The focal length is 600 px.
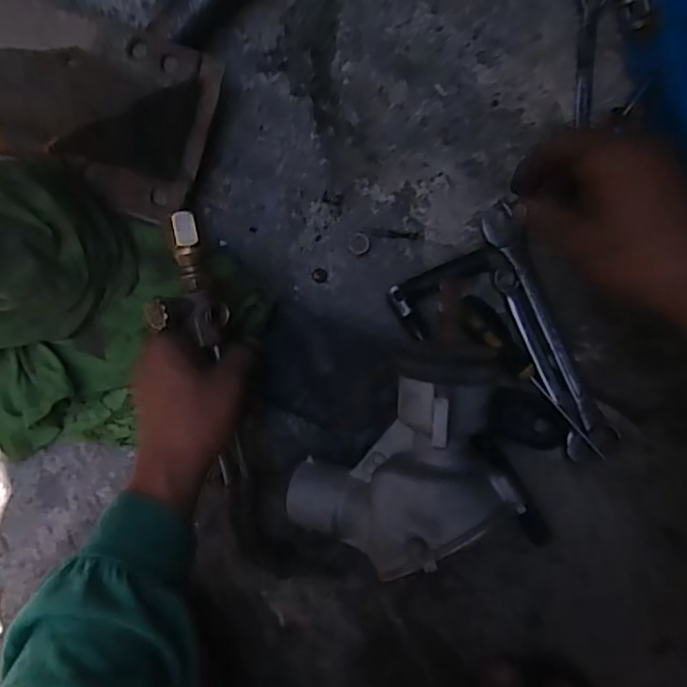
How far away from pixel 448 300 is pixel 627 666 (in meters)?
0.322

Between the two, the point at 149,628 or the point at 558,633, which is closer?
the point at 149,628

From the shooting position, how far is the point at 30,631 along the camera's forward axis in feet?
0.992

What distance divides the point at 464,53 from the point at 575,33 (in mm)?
82

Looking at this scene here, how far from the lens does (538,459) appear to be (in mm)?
476

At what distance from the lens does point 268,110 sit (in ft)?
1.611

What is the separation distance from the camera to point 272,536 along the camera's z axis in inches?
19.21

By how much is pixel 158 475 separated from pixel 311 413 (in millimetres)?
153

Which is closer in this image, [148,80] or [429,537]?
[429,537]

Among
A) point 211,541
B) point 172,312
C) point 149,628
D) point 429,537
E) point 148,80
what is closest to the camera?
point 149,628

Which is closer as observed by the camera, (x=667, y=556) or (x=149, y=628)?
(x=149, y=628)

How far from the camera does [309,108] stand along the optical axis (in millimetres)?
486

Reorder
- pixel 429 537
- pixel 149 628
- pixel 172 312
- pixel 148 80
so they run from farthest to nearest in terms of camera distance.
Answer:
pixel 148 80, pixel 172 312, pixel 429 537, pixel 149 628

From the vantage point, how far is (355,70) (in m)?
0.466

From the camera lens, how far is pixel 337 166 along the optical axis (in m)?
0.486

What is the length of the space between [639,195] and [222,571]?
16.36 inches

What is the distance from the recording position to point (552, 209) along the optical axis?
14.32 inches

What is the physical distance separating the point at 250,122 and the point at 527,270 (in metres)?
0.255

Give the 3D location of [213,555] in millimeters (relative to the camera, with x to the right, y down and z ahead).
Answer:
(-109, 178, 500)

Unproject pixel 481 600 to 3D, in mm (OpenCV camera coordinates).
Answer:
(112, 208, 485)

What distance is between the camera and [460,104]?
45.5 centimetres

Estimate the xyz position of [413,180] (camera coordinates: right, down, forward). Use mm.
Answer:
(57, -132, 485)

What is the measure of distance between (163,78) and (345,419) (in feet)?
0.970
